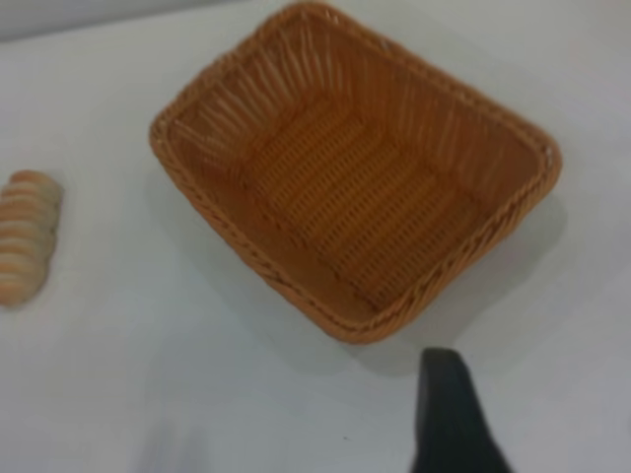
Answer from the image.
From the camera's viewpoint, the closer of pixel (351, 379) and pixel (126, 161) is pixel (351, 379).
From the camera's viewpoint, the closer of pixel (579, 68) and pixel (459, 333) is pixel (459, 333).
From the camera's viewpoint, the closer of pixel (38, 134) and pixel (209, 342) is pixel (209, 342).
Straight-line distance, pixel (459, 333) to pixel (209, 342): 208 mm.
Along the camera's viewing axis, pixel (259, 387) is 479 mm out.
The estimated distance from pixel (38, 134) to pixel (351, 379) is 480 mm.
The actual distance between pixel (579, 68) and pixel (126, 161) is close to 446 mm.
